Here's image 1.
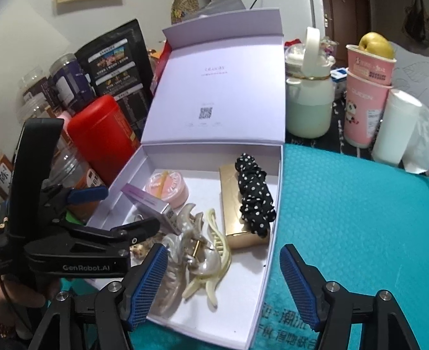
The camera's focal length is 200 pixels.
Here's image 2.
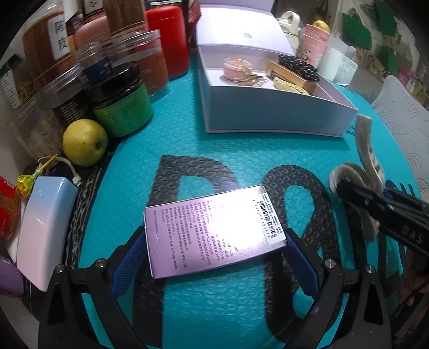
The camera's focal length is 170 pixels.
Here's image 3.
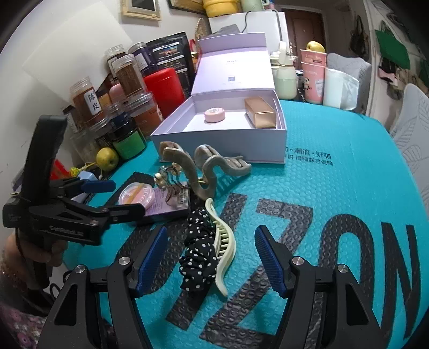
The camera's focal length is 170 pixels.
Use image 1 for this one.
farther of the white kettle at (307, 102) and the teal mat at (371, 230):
the white kettle
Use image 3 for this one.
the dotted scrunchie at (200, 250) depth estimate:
13.0 centimeters
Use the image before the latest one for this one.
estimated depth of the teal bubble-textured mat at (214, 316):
8.6 centimeters
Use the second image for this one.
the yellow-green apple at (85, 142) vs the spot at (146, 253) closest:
the spot at (146, 253)
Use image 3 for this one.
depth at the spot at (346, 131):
26.1 centimeters
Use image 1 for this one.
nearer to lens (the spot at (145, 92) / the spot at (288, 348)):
the spot at (288, 348)
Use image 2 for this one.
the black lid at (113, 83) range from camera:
12.1 centimeters
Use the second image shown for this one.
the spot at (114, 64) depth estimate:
15.2 centimeters
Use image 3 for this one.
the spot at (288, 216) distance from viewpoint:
17.4 centimeters
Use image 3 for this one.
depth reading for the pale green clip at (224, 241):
15.4 centimeters
